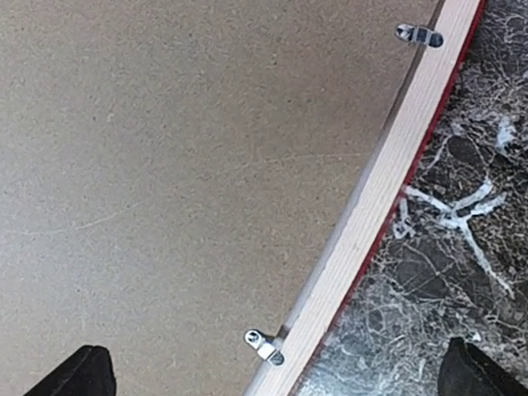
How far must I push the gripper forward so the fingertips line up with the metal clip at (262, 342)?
Roughly 9.6 cm ahead of the tips.

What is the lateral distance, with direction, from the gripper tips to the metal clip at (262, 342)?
About 0.8 cm to the left, I think.

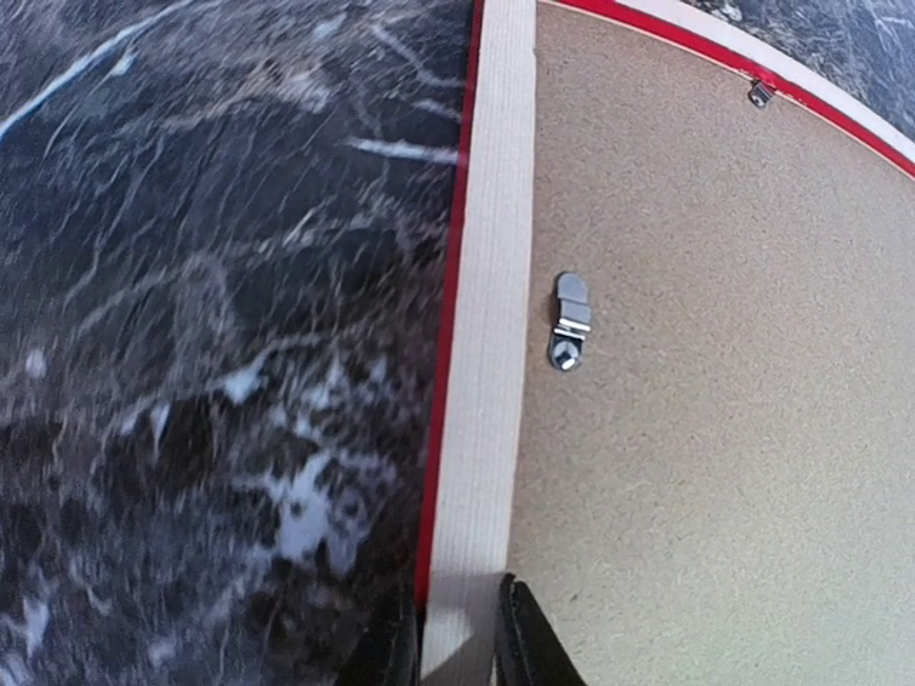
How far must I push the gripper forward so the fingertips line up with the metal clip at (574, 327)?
Roughly 4.0 cm ahead of the tips.

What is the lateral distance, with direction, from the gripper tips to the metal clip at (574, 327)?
About 2.7 cm to the right, I think.

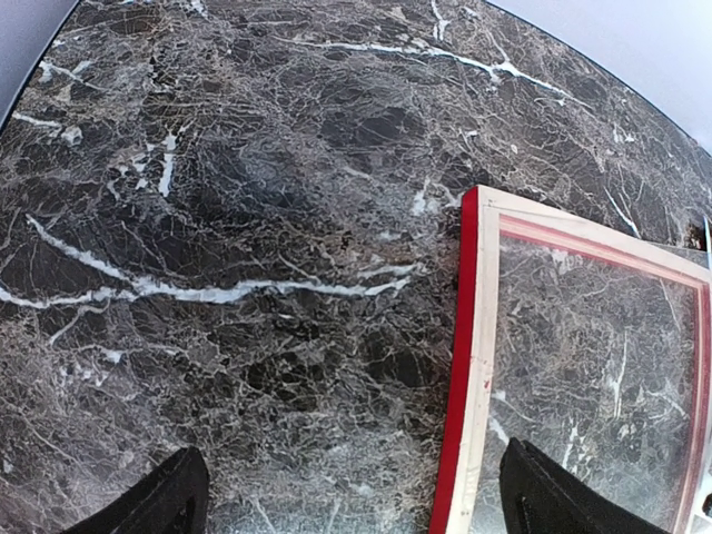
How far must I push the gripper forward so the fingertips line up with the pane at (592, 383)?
Roughly 11.7 cm ahead of the tips.

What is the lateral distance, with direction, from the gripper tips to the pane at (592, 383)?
About 17.9 cm to the right, I think.

